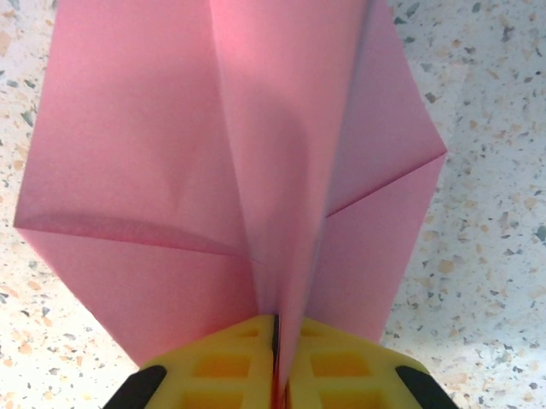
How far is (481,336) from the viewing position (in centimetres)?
9.6

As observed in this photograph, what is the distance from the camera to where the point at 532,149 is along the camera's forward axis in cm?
8.6

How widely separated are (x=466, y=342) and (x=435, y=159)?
0.180ft

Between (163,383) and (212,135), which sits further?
(212,135)

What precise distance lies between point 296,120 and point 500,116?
52 millimetres

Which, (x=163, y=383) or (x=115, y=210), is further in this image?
(x=115, y=210)

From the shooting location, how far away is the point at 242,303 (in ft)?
0.30

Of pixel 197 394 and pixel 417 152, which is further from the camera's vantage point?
pixel 417 152

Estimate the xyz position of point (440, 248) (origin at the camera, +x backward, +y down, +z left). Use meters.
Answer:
(-0.091, 0.011, -0.045)

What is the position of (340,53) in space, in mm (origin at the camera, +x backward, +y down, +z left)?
(-78, -36, -16)

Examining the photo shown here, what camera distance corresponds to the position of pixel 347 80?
0.260ft

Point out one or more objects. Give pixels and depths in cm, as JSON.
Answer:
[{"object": "pink paper plane", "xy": [257, 153], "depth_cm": 8.5}]

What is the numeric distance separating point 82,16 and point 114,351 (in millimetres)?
87

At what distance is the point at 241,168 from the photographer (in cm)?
8.5

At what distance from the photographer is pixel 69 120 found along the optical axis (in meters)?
0.08

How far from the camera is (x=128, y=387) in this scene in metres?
0.06

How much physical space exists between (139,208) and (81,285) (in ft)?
0.09

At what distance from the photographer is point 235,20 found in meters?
0.08
